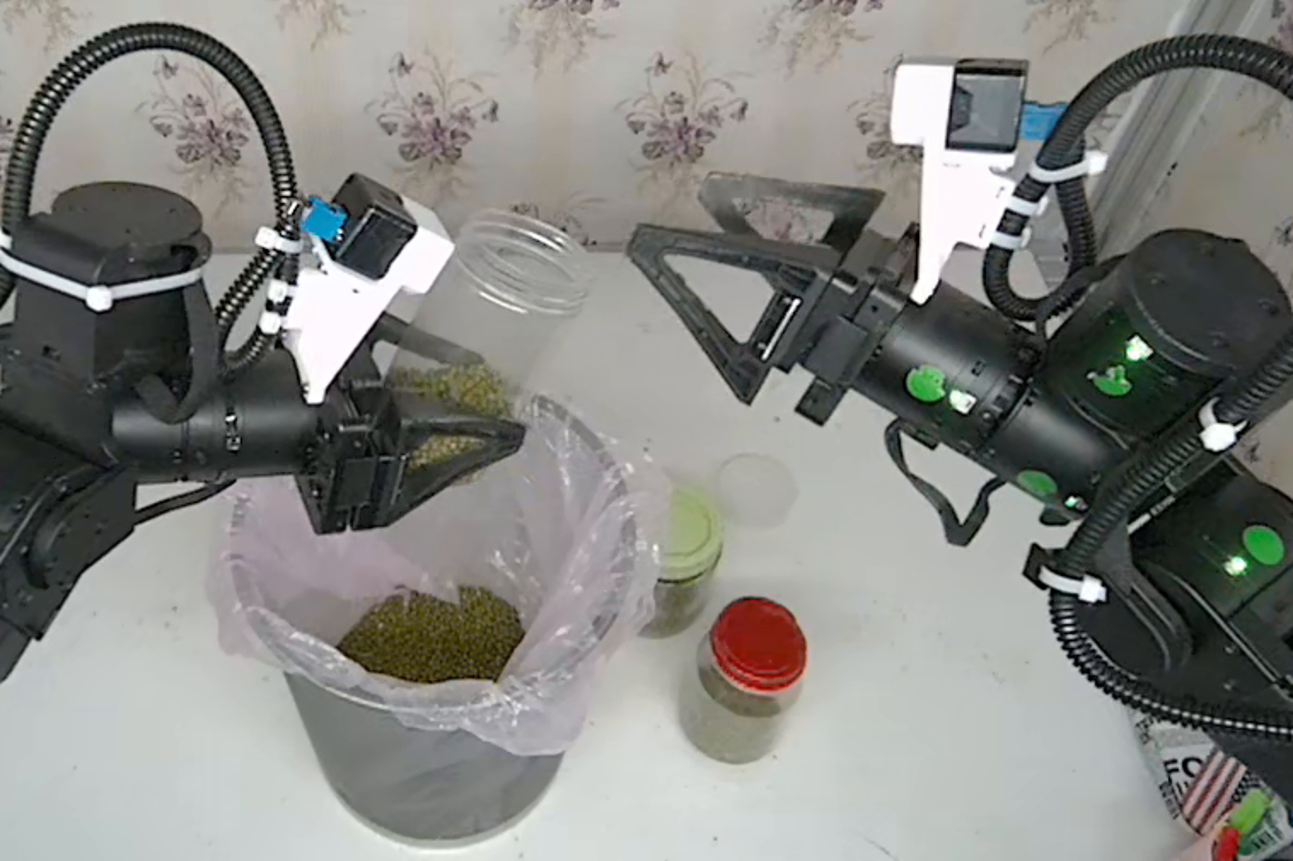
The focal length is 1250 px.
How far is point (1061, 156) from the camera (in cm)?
46.9
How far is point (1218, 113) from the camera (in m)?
1.097
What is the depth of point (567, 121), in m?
1.168
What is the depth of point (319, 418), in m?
0.535
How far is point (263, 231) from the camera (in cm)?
49.4
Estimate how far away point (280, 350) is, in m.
0.553
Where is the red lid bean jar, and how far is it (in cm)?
(753, 655), 82.3 cm
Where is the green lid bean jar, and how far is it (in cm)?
(695, 546), 89.5 cm
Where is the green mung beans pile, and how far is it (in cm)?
(456, 631), 92.5 cm
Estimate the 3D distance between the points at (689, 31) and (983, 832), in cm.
68.7
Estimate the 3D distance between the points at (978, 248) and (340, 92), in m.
0.753
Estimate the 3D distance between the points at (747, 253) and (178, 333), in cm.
22.4
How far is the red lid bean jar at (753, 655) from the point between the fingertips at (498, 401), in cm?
33.0
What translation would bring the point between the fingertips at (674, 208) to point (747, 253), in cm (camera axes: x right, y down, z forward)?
1.7, 2.5, -6.5
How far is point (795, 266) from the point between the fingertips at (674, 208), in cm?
9.0
